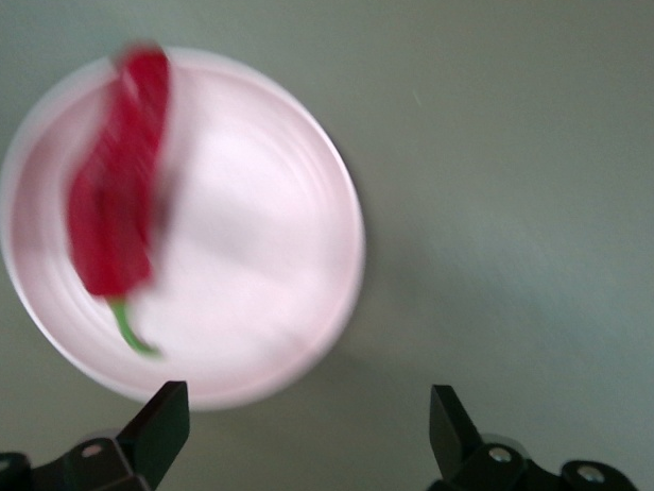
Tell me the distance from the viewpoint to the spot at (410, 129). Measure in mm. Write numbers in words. Two hundred fifty-one millimetres.
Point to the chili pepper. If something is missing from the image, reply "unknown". (118, 188)
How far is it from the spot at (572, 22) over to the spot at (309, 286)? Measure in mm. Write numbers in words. Two hundred twenty-four millimetres.
